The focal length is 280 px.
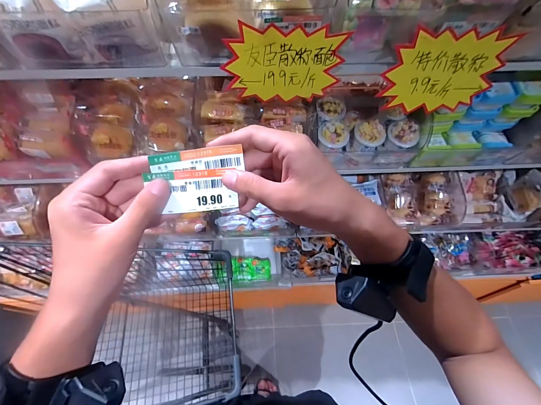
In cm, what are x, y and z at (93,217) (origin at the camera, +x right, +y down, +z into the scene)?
(-13.5, 1.2, 20.8)

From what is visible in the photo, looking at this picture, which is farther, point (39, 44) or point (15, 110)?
point (15, 110)

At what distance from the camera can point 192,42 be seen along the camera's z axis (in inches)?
17.24

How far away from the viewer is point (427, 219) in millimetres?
871

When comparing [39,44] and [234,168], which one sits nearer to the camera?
[234,168]

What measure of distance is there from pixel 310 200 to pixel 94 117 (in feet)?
1.91

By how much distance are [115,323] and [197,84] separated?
87.4 centimetres

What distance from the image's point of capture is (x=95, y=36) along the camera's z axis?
40.1cm

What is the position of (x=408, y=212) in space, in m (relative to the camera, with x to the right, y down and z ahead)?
(0.418, 0.032, 0.847)

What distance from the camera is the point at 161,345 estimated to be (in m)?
0.92

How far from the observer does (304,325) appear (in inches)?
54.66

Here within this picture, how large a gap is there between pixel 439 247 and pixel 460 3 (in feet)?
3.11

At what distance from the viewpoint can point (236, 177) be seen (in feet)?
0.80

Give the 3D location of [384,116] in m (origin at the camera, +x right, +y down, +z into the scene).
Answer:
(0.266, -0.201, 0.658)

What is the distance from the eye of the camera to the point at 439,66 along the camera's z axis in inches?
17.78

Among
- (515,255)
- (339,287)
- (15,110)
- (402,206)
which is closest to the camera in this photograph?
(339,287)

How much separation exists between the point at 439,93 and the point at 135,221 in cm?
52.3

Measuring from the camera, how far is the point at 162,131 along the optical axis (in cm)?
56.8

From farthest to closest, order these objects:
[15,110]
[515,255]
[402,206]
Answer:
1. [515,255]
2. [402,206]
3. [15,110]

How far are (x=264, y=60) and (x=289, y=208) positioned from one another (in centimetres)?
31.1

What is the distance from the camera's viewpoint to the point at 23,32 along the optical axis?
0.40 meters

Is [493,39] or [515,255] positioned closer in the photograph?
[493,39]

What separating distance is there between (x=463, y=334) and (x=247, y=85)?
446mm
